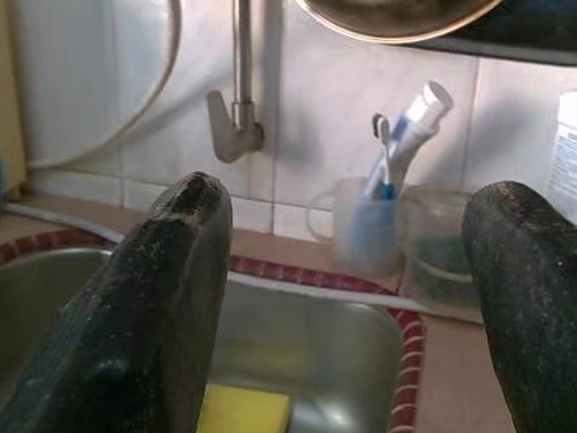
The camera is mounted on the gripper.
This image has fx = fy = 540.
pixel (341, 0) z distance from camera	0.426 m
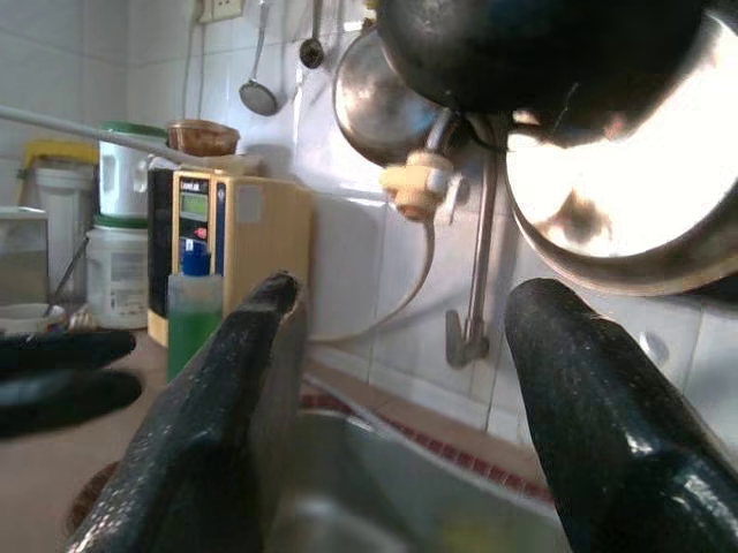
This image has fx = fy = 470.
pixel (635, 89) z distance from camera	0.376 m
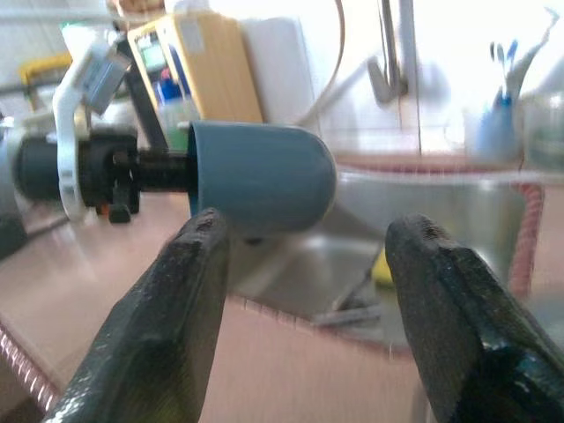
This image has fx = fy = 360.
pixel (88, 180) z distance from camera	0.216 m
